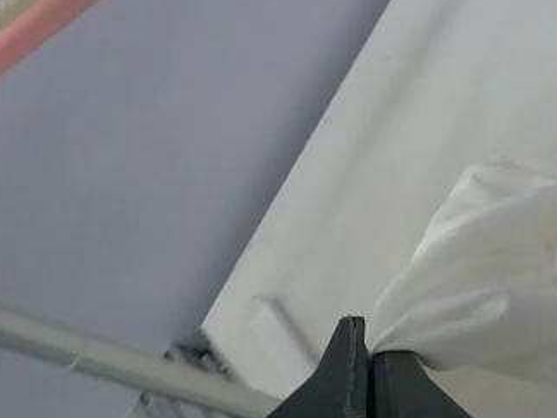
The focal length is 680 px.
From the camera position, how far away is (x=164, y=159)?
2.406 ft

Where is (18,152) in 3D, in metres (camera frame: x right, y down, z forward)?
(-0.237, -0.051, 0.665)

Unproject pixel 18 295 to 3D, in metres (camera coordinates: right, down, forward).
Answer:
(-0.259, 0.088, 0.715)

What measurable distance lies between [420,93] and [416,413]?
60.2 centimetres

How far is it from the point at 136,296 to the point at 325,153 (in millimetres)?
265

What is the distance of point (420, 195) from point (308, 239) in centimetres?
14.5

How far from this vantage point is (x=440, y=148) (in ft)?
2.01

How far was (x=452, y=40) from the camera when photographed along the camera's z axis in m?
0.66

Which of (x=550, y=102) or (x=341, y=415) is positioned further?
(x=550, y=102)

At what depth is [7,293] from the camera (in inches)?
27.96

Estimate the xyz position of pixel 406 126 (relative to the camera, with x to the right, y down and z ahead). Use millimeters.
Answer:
(127, -81, 659)

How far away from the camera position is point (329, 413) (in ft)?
0.30

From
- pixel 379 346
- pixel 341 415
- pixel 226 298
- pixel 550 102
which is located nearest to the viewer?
pixel 341 415

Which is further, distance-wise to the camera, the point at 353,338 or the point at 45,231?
the point at 45,231

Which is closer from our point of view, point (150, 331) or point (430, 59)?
point (430, 59)

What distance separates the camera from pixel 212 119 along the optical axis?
742mm

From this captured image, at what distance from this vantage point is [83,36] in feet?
2.15

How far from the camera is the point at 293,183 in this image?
0.77 meters

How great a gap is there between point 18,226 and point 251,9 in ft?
1.04

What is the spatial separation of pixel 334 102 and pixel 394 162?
0.473 feet

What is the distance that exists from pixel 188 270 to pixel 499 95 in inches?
15.95

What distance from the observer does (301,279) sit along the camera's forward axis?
2.257ft

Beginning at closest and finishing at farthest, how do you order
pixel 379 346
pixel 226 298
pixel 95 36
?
pixel 379 346 → pixel 95 36 → pixel 226 298
